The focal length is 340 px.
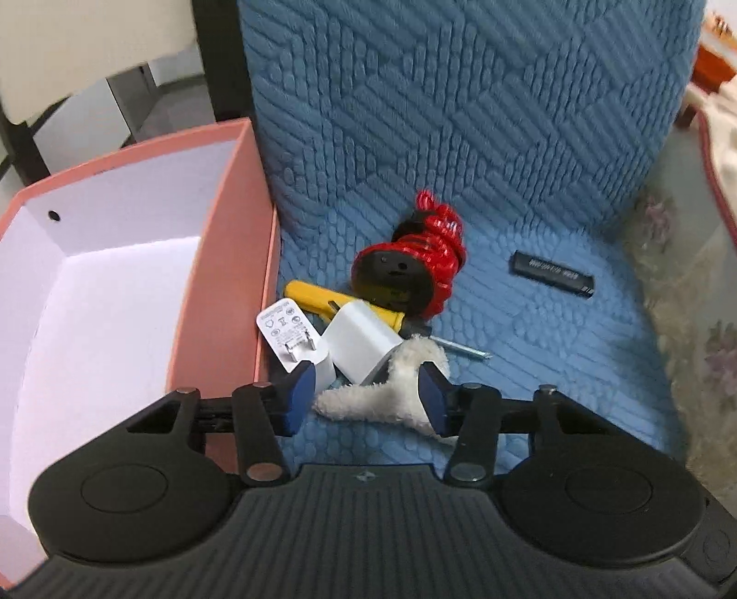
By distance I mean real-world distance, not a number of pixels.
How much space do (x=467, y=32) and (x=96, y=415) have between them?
39.7cm

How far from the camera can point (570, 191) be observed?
0.906ft

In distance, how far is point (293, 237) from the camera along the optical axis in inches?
11.14

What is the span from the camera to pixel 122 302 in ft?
0.859

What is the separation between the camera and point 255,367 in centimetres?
19.3

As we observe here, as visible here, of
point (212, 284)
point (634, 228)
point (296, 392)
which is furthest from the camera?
point (634, 228)

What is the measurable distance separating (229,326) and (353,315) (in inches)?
2.94

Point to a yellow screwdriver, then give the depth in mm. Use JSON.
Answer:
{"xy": [323, 297], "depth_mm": 243}

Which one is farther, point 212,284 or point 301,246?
point 301,246

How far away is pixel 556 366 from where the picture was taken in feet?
0.740

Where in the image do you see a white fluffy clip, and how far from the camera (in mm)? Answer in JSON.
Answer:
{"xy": [392, 401], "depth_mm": 185}

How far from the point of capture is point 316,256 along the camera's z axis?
277 mm

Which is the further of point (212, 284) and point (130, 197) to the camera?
point (130, 197)

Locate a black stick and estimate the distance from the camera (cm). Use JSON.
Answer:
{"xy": [553, 274], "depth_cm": 26.8}

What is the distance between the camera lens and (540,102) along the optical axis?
0.218 metres

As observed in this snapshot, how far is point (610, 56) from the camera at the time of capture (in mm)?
175

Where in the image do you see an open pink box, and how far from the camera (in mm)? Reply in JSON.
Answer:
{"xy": [221, 286], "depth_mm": 161}

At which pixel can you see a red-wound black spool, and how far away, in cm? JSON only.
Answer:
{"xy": [415, 263], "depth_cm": 21.6}

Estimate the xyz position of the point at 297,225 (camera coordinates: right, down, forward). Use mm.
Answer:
(-59, -54, 278)

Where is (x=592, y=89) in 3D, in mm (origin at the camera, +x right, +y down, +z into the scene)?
(181, -164, 200)

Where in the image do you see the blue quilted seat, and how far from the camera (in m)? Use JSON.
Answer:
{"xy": [530, 369], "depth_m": 0.226}

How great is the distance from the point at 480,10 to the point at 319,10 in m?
0.108

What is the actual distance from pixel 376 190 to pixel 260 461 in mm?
247
